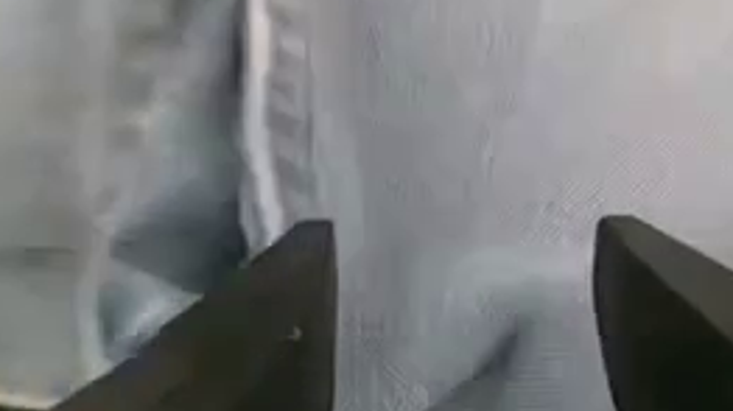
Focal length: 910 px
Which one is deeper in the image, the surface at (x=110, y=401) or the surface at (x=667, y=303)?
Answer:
The surface at (x=667, y=303).
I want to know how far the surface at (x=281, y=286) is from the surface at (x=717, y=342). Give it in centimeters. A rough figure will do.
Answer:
4 centimeters.
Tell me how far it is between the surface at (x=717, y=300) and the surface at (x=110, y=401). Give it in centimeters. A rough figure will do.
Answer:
5 centimeters.
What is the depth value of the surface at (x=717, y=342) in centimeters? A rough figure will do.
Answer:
8 centimeters.
